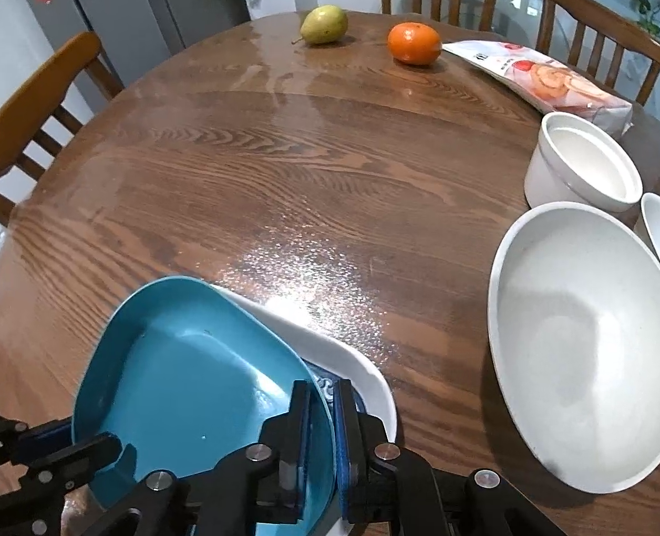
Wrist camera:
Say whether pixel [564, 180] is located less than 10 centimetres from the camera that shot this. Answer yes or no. No.
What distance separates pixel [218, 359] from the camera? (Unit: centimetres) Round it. 14 centimetres.
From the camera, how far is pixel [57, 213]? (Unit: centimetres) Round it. 28 centimetres.
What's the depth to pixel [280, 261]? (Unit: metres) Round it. 0.21 metres.
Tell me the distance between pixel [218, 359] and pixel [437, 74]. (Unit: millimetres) 371 millimetres.
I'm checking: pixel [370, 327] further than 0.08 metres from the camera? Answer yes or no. Yes.
